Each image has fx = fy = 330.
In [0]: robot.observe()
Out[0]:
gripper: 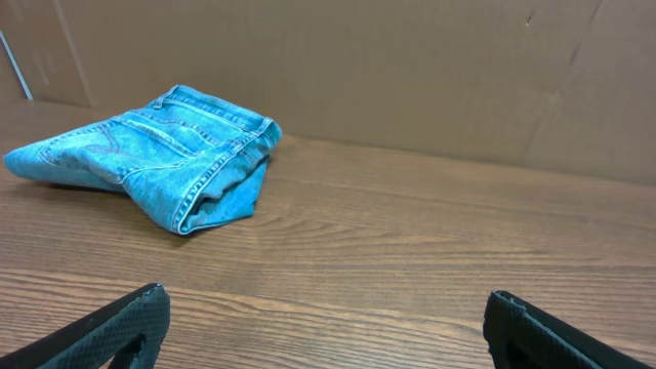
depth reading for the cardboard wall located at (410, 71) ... 22 inches.
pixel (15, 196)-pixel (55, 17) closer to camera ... Pixel (15, 196).
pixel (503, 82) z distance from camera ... 22 inches.
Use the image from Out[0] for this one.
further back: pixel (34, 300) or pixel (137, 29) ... Pixel (137, 29).
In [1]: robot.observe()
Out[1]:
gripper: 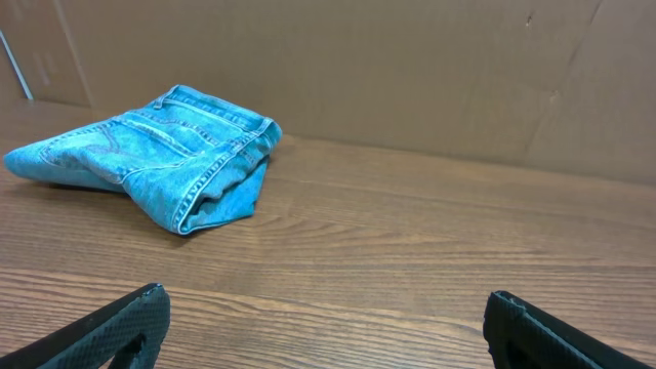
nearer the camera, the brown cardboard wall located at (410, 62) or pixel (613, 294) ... Pixel (613, 294).
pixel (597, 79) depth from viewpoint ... 22 inches.
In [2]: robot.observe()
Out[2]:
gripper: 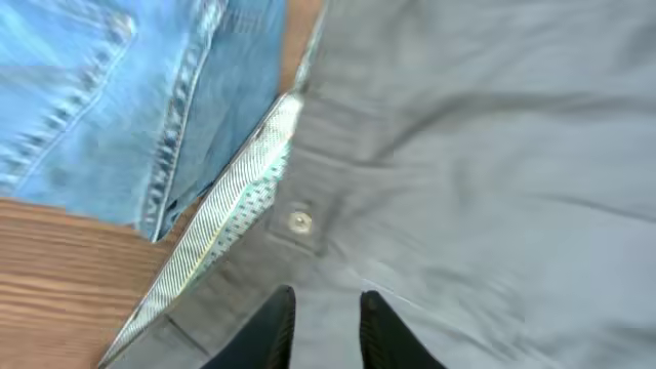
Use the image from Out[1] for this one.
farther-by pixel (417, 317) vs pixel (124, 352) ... 9 inches.
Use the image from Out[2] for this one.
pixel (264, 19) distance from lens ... 8 inches.
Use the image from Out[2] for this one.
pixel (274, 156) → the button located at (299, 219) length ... 2 inches.
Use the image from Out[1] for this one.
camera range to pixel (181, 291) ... 11 inches.
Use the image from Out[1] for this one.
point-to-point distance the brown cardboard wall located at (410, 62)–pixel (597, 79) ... 13 inches.
